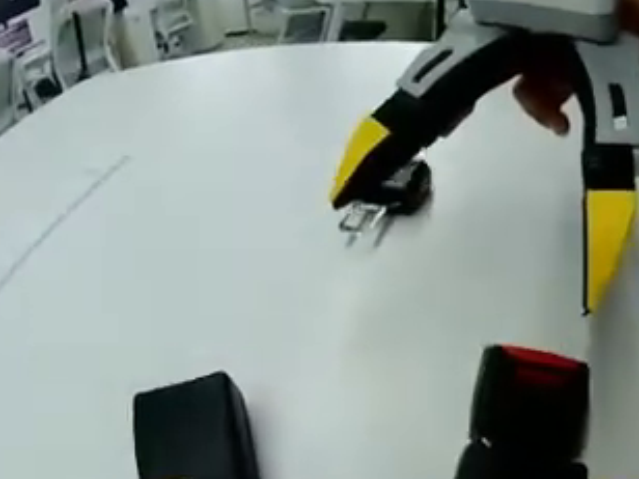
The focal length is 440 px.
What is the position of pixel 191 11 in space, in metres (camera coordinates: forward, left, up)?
(3.847, 1.331, 2.273)

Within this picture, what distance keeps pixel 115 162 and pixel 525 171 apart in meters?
0.424

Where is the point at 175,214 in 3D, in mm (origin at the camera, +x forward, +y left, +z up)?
(347, 118, 22)

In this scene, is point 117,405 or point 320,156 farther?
point 320,156

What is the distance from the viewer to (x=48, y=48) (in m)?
2.368

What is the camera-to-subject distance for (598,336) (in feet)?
0.637

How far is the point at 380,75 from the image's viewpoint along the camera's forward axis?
0.547 metres

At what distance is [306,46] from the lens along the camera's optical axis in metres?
0.740

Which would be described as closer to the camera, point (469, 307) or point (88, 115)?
point (469, 307)

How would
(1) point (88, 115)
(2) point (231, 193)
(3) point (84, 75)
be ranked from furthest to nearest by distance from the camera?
(3) point (84, 75) > (1) point (88, 115) > (2) point (231, 193)

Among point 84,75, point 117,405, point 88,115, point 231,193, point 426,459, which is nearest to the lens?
point 426,459

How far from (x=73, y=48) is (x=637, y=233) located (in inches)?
112.76

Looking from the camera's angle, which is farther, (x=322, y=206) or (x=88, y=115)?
(x=88, y=115)

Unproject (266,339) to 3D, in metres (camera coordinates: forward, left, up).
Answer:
(0.232, 0.029, -0.053)

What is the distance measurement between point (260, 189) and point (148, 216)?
9.8cm

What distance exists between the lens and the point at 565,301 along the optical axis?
21.7 centimetres

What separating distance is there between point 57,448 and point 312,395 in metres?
0.150

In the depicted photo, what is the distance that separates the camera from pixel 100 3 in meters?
2.239

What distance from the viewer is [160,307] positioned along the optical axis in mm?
264

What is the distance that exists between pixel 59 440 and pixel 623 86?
334 millimetres

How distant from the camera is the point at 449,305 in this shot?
9.03 inches

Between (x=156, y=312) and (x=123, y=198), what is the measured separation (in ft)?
0.571

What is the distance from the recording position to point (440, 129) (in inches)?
8.62
